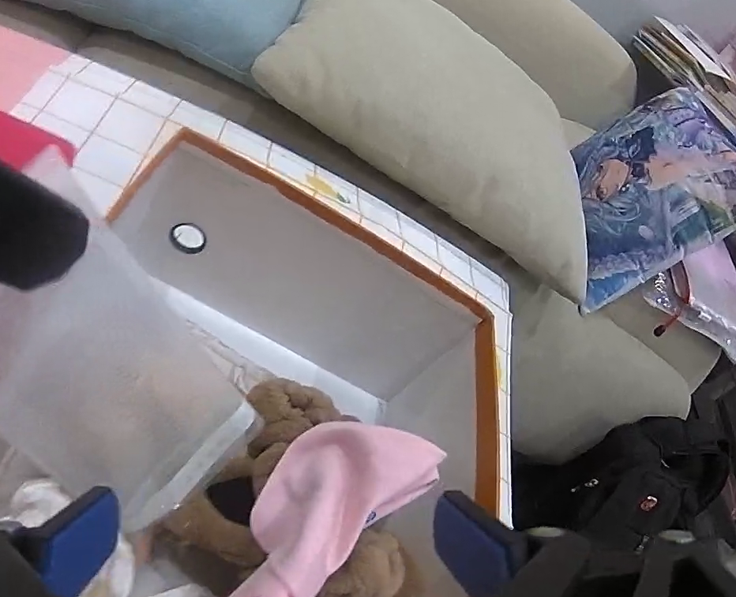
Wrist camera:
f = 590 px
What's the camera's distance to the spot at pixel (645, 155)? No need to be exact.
0.79 m
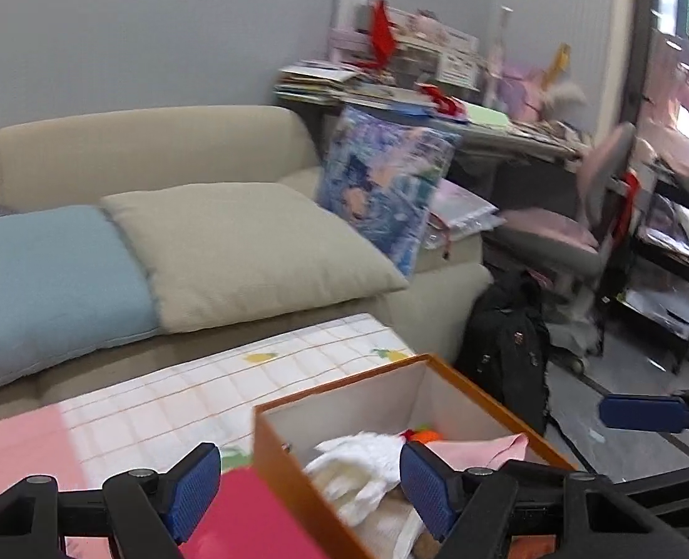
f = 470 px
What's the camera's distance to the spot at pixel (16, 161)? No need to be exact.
0.94 m
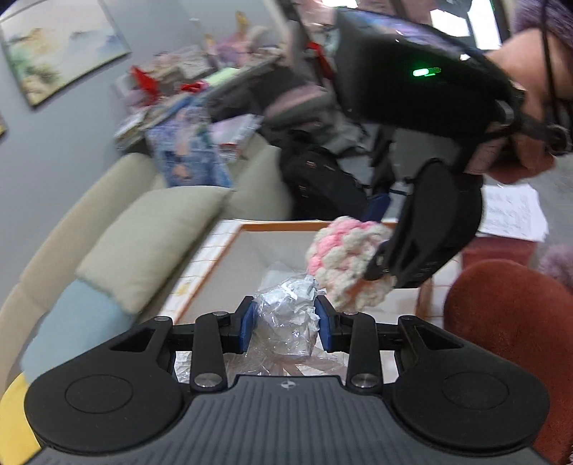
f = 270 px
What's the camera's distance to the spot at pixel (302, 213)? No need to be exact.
1.03 m
